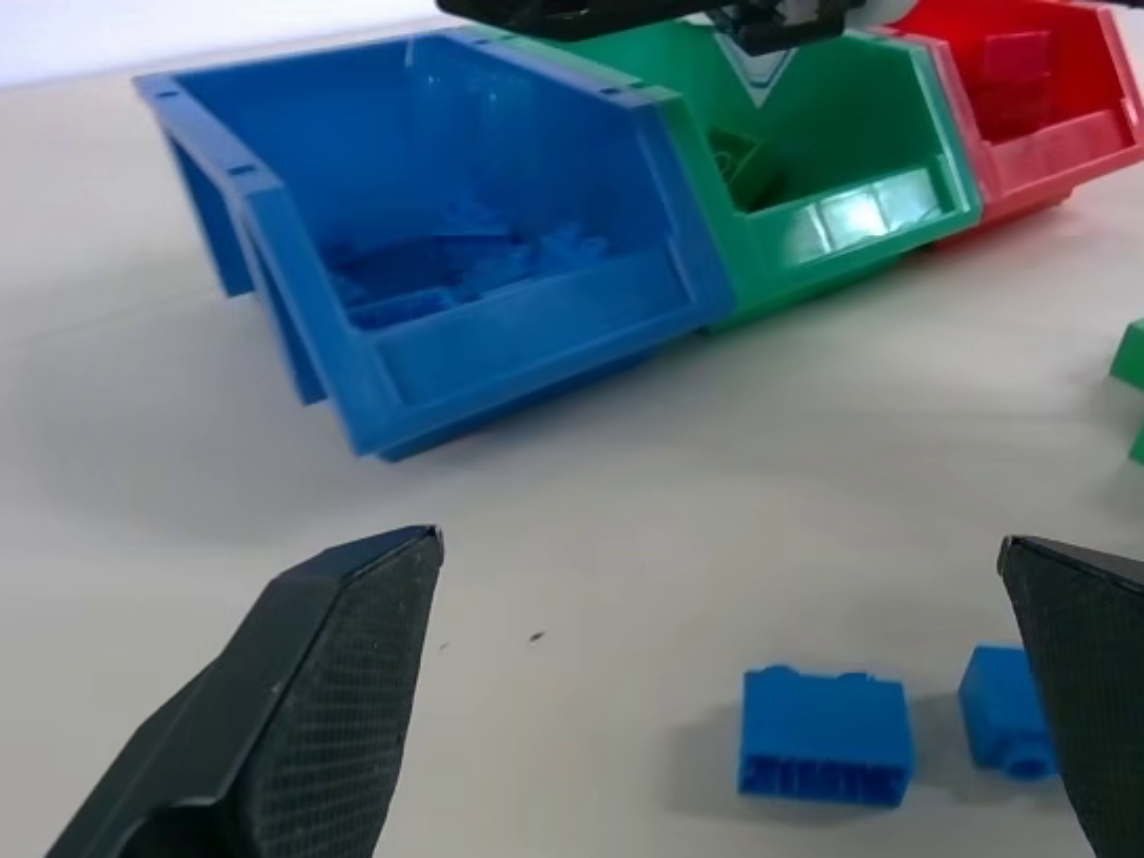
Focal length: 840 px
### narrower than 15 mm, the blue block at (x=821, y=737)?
No

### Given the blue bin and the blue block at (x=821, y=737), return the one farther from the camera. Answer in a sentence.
The blue bin is more distant.

